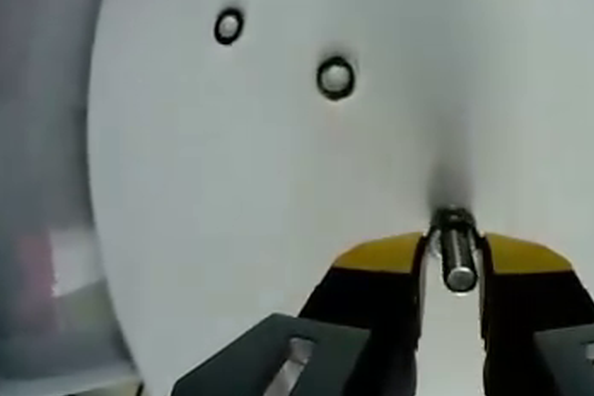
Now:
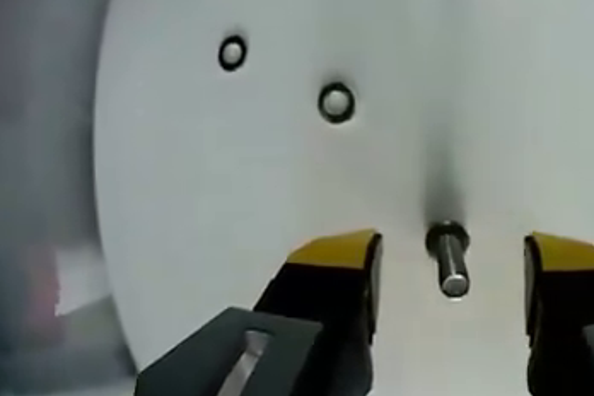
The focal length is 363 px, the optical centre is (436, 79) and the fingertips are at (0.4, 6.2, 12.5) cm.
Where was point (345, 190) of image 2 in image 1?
[345, 172]
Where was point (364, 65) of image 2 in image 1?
[365, 38]
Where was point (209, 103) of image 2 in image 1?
[204, 79]
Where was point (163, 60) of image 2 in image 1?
[158, 34]
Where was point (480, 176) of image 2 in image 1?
[488, 160]
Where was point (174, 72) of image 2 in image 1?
[171, 48]
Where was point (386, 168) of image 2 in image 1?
[388, 149]
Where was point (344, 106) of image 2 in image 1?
[343, 82]
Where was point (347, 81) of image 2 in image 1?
[347, 55]
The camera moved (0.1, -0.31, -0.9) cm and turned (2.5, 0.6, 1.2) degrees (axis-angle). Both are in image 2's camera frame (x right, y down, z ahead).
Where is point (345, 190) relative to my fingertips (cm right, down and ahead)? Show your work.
Match in image 1: (345, 172)
Lens distortion: small
With the camera's turn undone = (345, 172) rotated by (-2.5, -0.6, -1.2) degrees = (342, 191)
Disparity in x = 342 - 345 = -3 px, too small to triangulate
Depth by eye ~ 15.4 cm
Right of the camera ~ -4.1 cm
Down from the camera ~ 5.0 cm
Offset = (right, down, depth) - fingertips = (-4.1, 5.0, 15.4) - (0.4, 6.2, 12.5) = (-4.5, -1.2, 2.9) cm
Would closing now pinch that exact spot? no
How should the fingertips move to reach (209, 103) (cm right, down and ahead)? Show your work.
Match in image 1: (204, 79)
Lens distortion: too large to triangulate
Depth by eye ~ 16.1 cm
Right of the camera ~ -11.8 cm
Down from the camera ~ 1.2 cm
Offset = (right, down, depth) - fingertips = (-11.8, 1.2, 16.1) - (0.4, 6.2, 12.5) = (-12.2, -5.0, 3.6) cm
Would closing now pinch that exact spot? no
